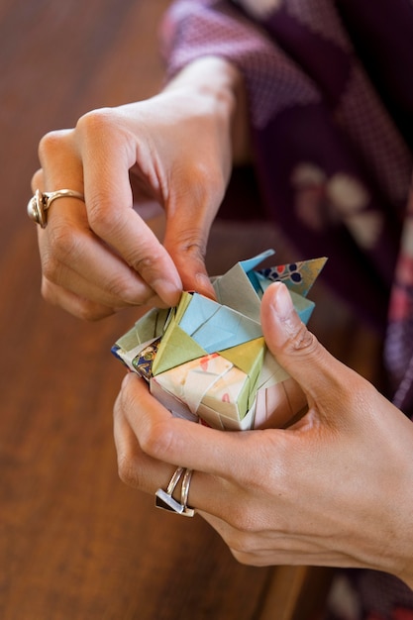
Distance of the silver ring at (46,202) relative to the stacked silver ring at (184,493)? Around 13.1 cm, point to point.
